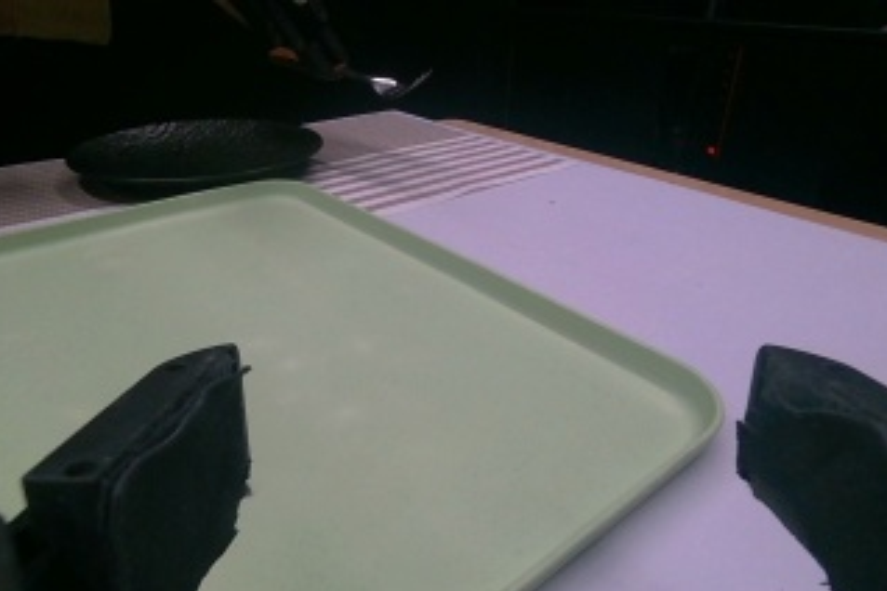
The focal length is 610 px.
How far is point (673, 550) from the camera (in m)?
0.189
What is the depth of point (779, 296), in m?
0.342
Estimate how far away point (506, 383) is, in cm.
26.1
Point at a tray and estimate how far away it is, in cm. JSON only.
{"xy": [469, 425], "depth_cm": 23.8}
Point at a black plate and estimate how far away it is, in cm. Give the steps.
Location: (174, 157)
Opposite edges: (68, 156), (308, 156)
Size in pixels = 308 - 68 = 240 px
True size ≈ 20.1 cm
Distance = focal length * true size / size in pixels = 610 * 20.1 / 240 = 51.1 cm
